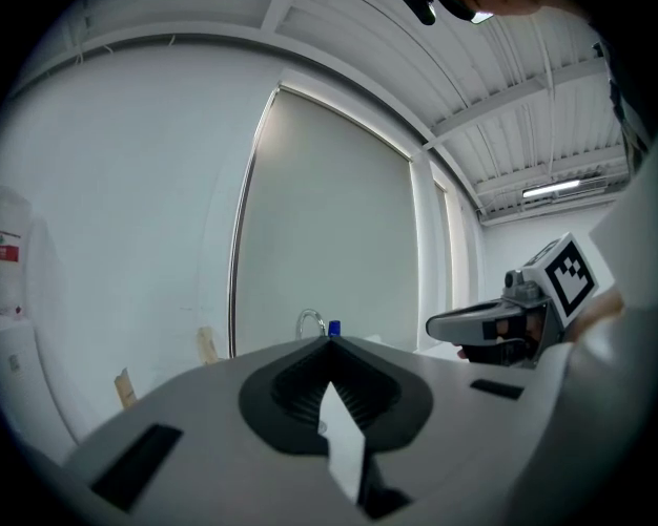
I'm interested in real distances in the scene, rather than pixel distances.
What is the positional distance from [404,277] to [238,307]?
3.683ft

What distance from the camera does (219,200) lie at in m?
0.470

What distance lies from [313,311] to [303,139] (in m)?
1.021

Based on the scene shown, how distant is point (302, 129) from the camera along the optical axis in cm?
83.5

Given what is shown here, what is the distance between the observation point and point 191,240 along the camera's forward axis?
417mm

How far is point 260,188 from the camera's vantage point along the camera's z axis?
682 millimetres

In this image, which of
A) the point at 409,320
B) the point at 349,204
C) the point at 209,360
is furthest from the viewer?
the point at 409,320

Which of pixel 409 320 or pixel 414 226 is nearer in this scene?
pixel 409 320

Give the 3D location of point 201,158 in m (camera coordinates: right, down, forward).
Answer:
(-0.483, -0.397, 0.434)

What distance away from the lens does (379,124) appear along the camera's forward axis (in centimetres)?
114.5

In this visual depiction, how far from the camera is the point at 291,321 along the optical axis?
69.6 centimetres

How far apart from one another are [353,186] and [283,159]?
1.585 ft

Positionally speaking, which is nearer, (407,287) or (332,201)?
(332,201)

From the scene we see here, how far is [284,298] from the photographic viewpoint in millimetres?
693

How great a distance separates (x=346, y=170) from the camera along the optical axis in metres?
0.979

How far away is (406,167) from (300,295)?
1.681 m

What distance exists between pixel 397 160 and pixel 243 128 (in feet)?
4.780

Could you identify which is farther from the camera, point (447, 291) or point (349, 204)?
point (447, 291)

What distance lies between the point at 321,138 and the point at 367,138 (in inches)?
21.49

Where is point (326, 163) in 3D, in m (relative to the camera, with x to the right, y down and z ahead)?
(-0.016, -0.632, 0.901)

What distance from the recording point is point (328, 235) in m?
0.849

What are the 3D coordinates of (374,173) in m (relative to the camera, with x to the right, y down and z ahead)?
(0.364, -0.712, 1.135)

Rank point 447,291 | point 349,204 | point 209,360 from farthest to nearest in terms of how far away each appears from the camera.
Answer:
point 447,291 → point 349,204 → point 209,360
